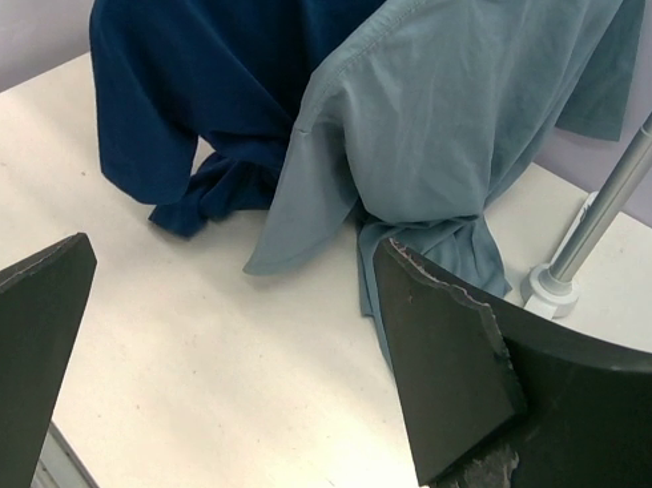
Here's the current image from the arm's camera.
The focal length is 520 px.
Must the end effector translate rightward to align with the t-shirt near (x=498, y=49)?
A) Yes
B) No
A)
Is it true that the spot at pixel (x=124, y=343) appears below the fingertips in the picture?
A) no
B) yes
B)
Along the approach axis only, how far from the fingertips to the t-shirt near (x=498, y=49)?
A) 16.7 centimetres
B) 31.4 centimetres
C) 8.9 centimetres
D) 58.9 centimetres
B)
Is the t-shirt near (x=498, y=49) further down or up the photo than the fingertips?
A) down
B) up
B)
